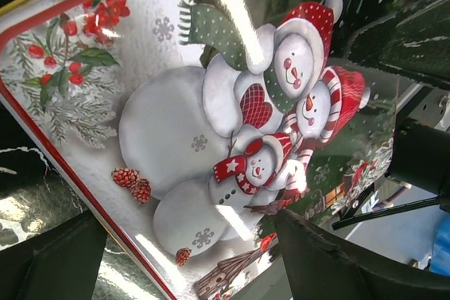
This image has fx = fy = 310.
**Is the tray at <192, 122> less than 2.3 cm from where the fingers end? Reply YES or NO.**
NO.

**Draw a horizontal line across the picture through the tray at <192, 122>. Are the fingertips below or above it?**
Below.

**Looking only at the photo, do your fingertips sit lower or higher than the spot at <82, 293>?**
Higher.

